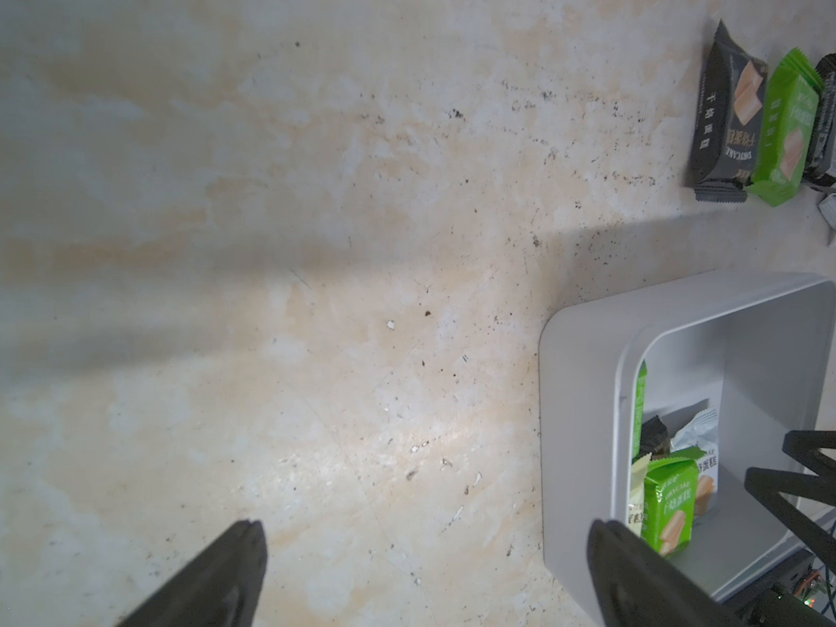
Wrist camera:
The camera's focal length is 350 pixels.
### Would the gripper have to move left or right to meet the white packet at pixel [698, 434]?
Right.

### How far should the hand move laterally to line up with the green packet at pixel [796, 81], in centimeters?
24.9cm right.

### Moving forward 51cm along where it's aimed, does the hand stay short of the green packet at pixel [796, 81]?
No.

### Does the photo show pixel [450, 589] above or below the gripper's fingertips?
Below.

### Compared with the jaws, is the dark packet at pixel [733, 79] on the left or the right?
Right.

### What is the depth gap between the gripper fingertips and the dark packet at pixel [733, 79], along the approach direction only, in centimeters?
18.0cm.

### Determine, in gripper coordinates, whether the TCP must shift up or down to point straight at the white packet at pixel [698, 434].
Down.

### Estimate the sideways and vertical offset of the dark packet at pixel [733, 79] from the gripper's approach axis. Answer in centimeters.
19.0cm right / 11.4cm up.

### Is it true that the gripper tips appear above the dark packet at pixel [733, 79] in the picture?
No.

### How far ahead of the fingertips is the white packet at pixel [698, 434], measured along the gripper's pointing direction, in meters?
0.138m.

